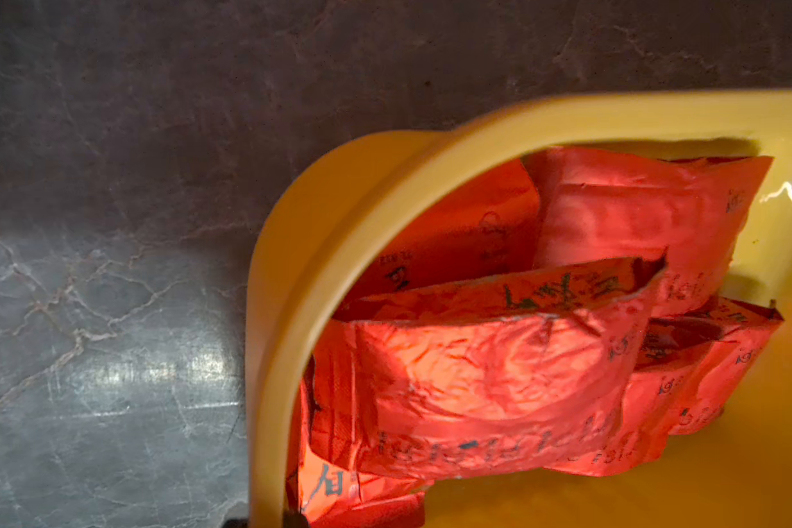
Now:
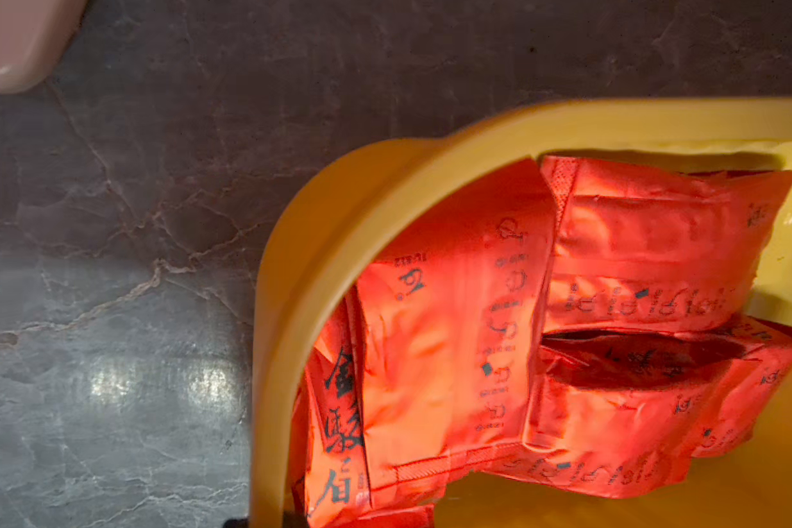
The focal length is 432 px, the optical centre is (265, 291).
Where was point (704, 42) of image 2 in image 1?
[607, 52]
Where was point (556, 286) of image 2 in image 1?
moved
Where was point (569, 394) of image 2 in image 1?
moved
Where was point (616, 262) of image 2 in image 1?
moved
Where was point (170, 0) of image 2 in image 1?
[46, 85]
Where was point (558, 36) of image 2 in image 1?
[453, 67]
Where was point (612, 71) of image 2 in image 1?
[514, 93]
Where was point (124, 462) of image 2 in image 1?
[76, 513]
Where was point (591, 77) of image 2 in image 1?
[493, 103]
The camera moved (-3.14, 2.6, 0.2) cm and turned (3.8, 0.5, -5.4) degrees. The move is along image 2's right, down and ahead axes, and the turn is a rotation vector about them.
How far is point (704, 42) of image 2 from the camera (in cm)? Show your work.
Match in image 1: (607, 52)
Lens distortion: small, but non-square pixels can throw off triangulation
Estimated depth ≈ 14.8 cm
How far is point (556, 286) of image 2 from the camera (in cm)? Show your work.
Match in image 1: it moved, so can't triangulate
Estimated depth ≈ 13.5 cm
